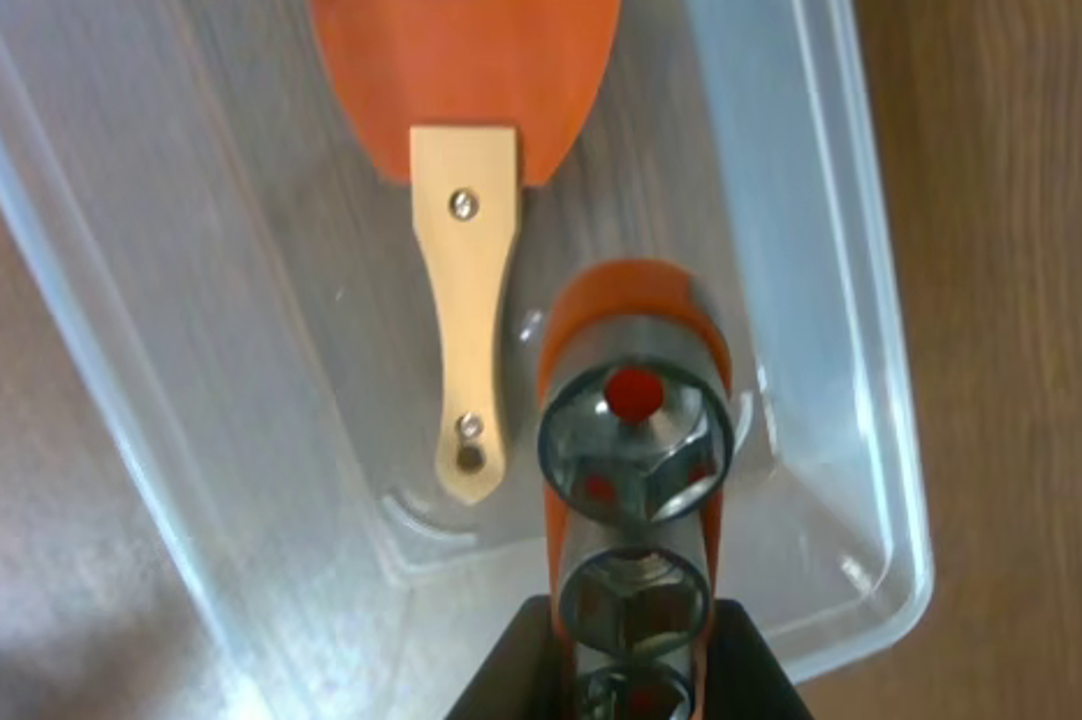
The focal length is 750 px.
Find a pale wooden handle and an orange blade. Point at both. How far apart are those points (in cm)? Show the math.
Pale wooden handle: at (464, 156), depth ≈ 24.1 cm
Orange blade: at (464, 28), depth ≈ 23.6 cm
Gap across the image ≈ 3.9 cm
Depth gap = 24.1 - 23.6 = 0.5 cm
Straight-line distance = √(gap across the image² + depth gap²) = √(3.9² + 0.5²) = 3.9 cm
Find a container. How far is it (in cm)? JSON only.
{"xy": [207, 218], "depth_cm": 25.6}
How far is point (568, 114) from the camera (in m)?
0.242
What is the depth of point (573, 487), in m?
0.066
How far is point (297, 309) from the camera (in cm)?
26.7
